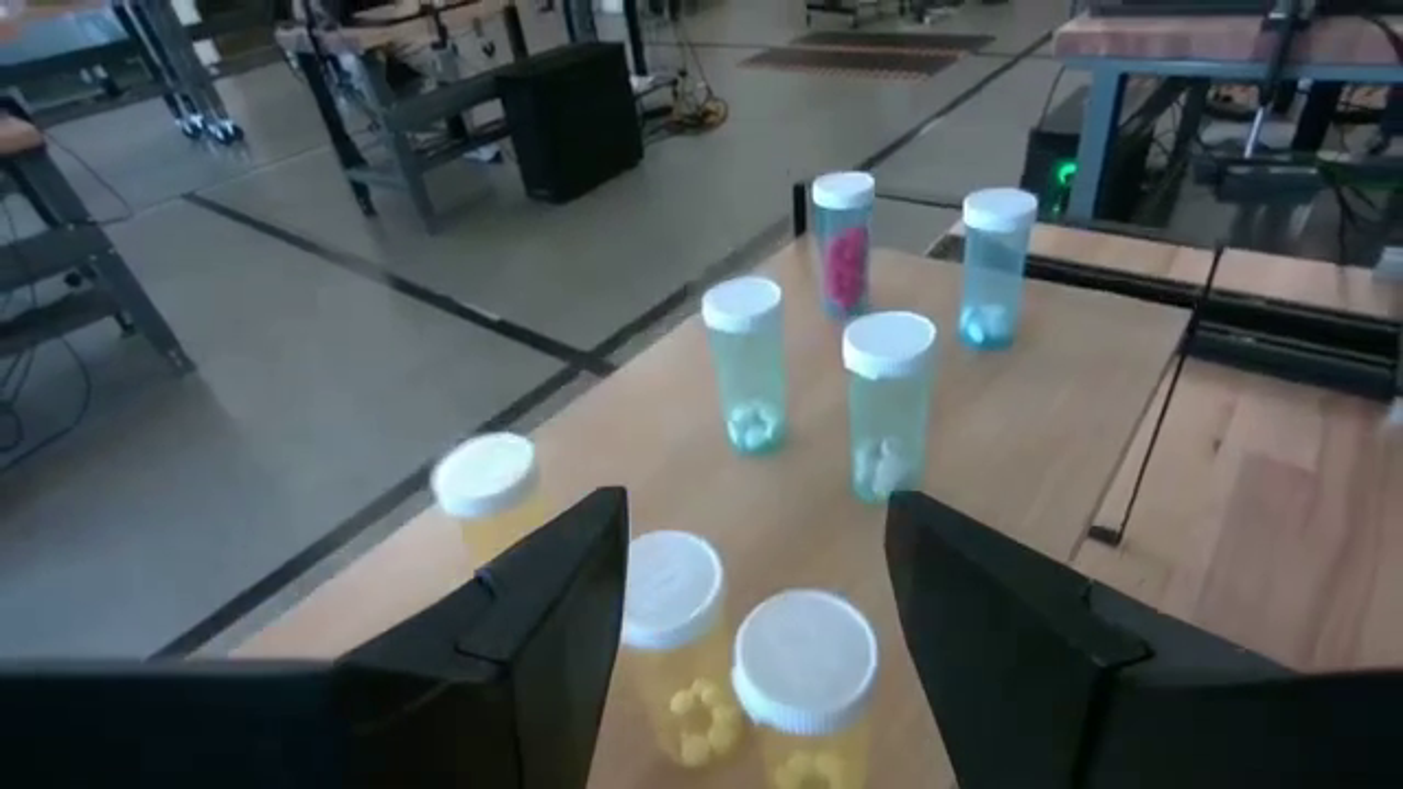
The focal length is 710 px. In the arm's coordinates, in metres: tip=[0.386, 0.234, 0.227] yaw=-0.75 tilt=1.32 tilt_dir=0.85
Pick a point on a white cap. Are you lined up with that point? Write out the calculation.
White cap: pixel (805, 638)
Going straight down, the gripper lands at: (788, 660)
Error right in the picture: about 0.004 m
Error up in the picture: about 0.003 m
Picture right, in the arm's axes = (cos(yaw), sin(yaw)) = (cos(-0.75), sin(-0.75)) = (0.732, -0.682)
Picture up, in the arm's axes = (-sin(yaw), cos(yaw)) = (0.682, 0.732)
Move = error right * picture right + error up * picture up = 0.004 * (0.732, -0.682) + 0.003 * (0.682, 0.732) = (0.005, -0.001) m
New position = tip + move = (0.386, 0.234) + (0.005, -0.001) = (0.391, 0.233) m
Length of the move = sqrt(0.005^2 + (-0.001)^2) = 0.005 m
Lined up (within 0.02 m)? 0.005 < 0.02, so yes
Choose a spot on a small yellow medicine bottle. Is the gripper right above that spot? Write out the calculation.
Small yellow medicine bottle: pixel (674, 592)
Going straight down, the gripper lands at: (788, 660)
Error right in the picture: about -0.022 m
Error up in the picture: about 0.018 m
Picture right, in the arm's axes = (cos(yaw), sin(yaw)) = (cos(-0.75), sin(-0.75)) = (0.732, -0.682)
Picture up, in the arm's axes = (-sin(yaw), cos(yaw)) = (0.682, 0.732)
Move = error right * picture right + error up * picture up = -0.022 * (0.732, -0.682) + 0.018 * (0.682, 0.732) = (-0.004, 0.028) m
New position = tip + move = (0.386, 0.234) + (-0.004, 0.028) = (0.382, 0.262) m
Length of the move = sqrt((-0.004)^2 + 0.028^2) = 0.028 m
Lined up (within 0.02 m)? 0.028 >= 0.02, so no
